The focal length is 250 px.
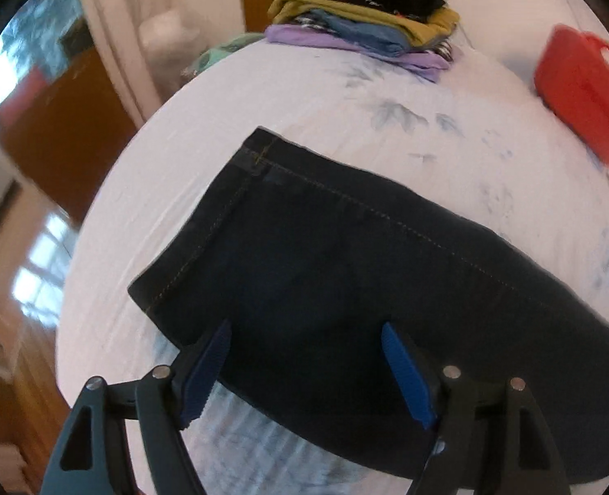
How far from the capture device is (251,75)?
0.759 ft

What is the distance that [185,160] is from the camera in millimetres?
175

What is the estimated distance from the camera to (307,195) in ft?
0.481

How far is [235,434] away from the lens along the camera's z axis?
0.332ft

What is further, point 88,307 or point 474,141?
point 474,141

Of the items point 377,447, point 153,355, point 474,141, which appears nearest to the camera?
point 377,447

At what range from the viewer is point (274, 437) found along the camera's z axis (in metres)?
0.101

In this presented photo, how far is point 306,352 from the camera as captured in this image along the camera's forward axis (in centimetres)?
11.5

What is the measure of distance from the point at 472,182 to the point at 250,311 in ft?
0.611

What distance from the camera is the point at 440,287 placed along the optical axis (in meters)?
0.126

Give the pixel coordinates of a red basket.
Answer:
(583,90)

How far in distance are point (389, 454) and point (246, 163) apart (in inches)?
7.67

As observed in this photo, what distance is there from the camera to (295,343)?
0.116 metres

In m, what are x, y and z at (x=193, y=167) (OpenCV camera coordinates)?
(-0.084, -0.061, 0.172)

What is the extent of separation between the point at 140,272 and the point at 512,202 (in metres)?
0.287

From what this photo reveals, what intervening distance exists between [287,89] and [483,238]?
0.706 feet

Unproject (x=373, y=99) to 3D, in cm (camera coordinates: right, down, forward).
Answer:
(6.5, -14.3, 20.7)

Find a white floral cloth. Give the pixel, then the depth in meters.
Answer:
[305, 102], 0.203 meters

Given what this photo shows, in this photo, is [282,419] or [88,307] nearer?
[282,419]
